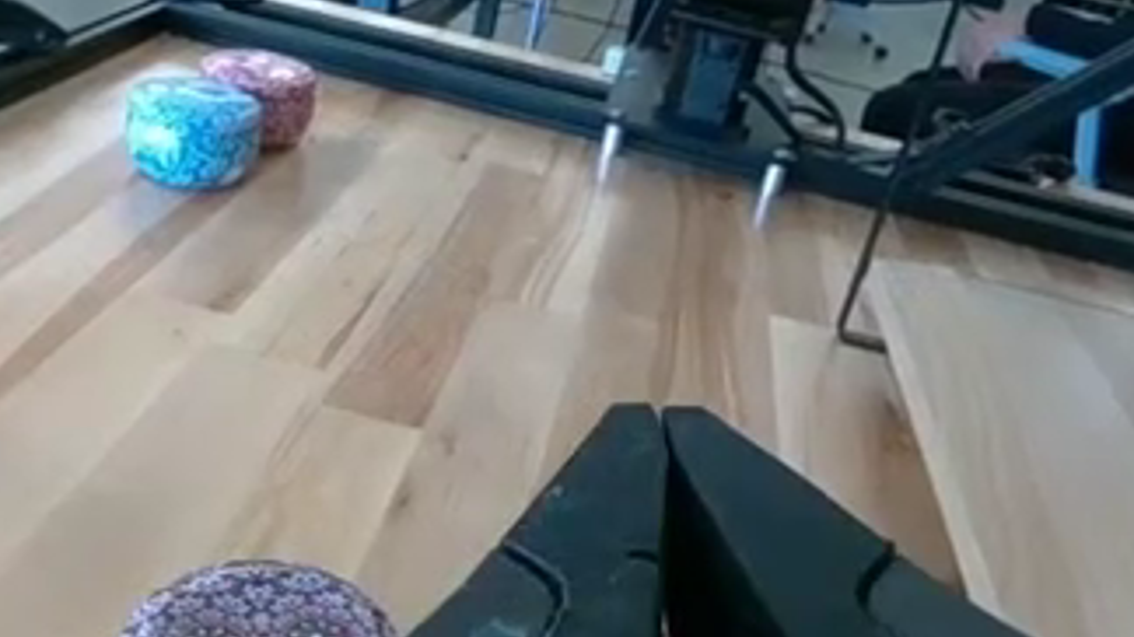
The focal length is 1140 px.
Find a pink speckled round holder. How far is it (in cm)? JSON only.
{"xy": [260, 624], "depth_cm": 26.1}
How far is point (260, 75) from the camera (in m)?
0.603
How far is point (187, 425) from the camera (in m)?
0.385
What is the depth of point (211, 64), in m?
0.602
